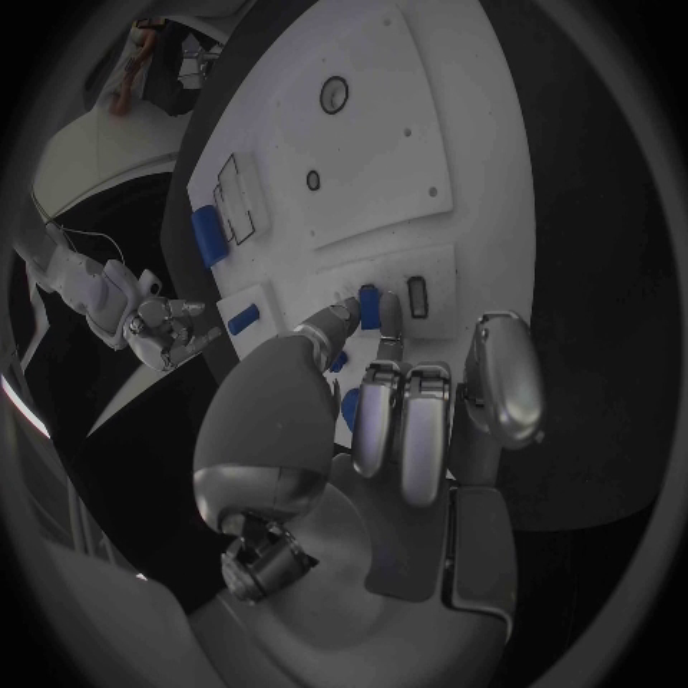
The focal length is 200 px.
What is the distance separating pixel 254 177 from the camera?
0.483 ft

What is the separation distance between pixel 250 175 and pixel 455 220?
0.578 ft

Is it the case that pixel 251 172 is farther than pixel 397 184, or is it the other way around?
pixel 251 172

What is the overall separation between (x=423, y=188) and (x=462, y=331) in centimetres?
8.1

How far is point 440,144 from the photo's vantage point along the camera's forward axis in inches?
3.00

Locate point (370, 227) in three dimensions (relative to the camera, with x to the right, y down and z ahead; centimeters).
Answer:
(1.5, -6.2, 11.9)

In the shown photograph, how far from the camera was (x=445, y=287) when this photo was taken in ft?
0.366

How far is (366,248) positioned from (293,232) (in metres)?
0.072

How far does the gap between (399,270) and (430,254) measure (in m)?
0.023

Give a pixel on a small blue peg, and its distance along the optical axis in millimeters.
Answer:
(370,304), 132 millimeters

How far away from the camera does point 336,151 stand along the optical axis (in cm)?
10.5

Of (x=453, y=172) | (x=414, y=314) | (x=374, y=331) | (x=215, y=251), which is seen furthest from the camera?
(x=215, y=251)

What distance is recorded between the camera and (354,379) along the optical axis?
0.206m

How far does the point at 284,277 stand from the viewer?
0.191 meters

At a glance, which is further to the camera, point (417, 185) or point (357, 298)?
point (357, 298)

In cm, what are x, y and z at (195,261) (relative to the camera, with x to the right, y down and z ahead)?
(-31.2, -13.8, 31.5)

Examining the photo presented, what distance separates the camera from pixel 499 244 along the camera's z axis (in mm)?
89

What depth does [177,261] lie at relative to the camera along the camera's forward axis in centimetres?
38.3
